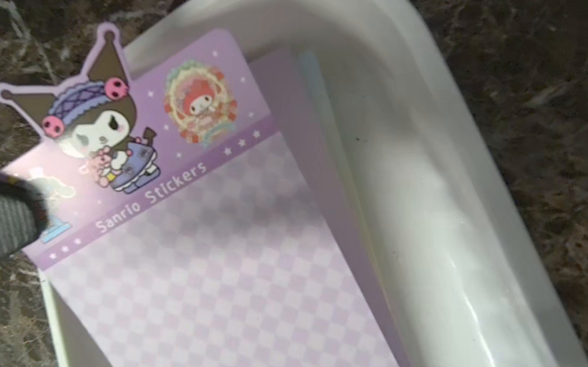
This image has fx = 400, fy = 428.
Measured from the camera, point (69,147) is 12.0 centimetres away.
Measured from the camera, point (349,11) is 13.2 centimetres away.
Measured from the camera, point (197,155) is 13.3 centimetres away.
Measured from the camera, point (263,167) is 14.0 centimetres away.
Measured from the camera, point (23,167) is 11.8 centimetres away.
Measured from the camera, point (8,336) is 24.9 centimetres away.
